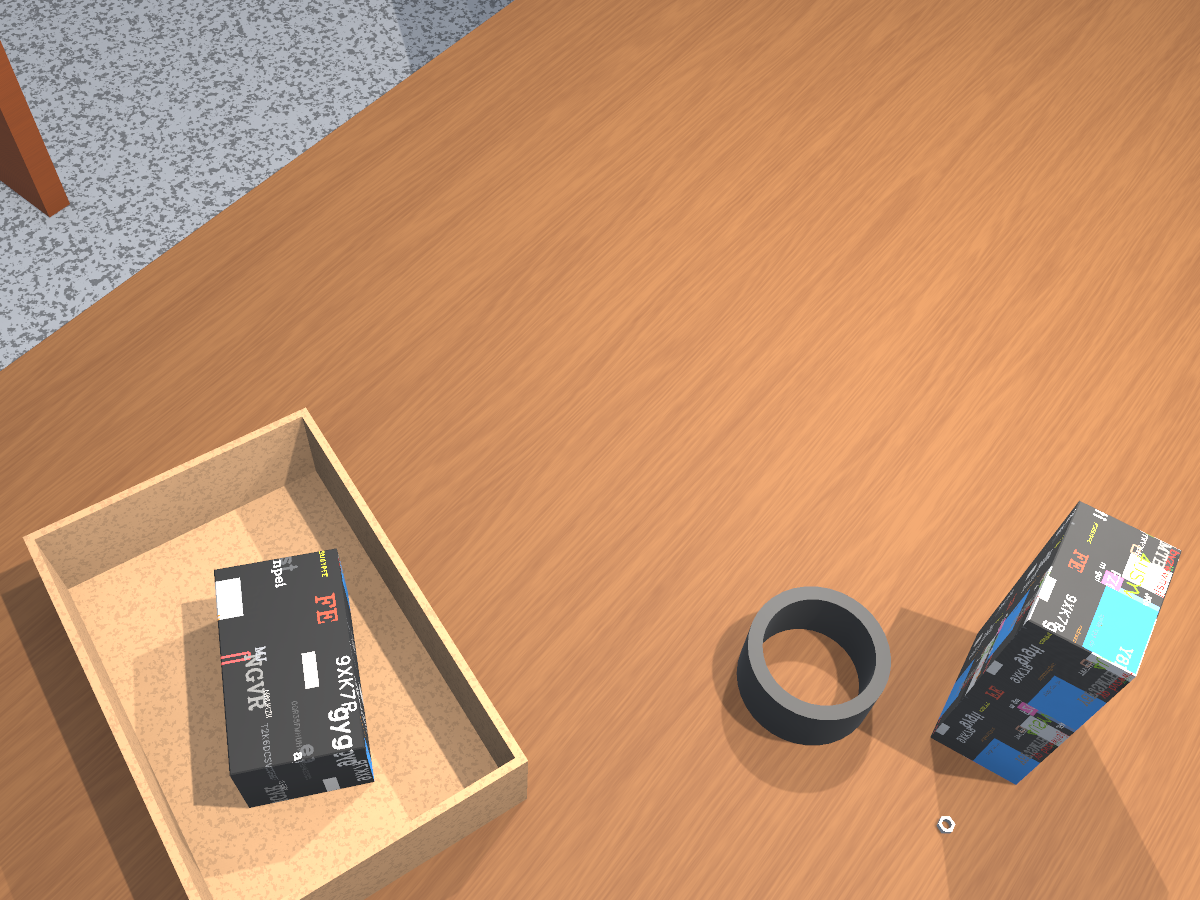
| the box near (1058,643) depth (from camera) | 675 mm |
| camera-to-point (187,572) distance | 863 mm |
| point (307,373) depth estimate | 966 mm |
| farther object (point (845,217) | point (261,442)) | Point (845,217) |
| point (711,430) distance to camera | 960 mm |
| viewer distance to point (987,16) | 1264 mm |
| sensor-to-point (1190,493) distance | 955 mm |
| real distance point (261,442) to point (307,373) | 129 mm |
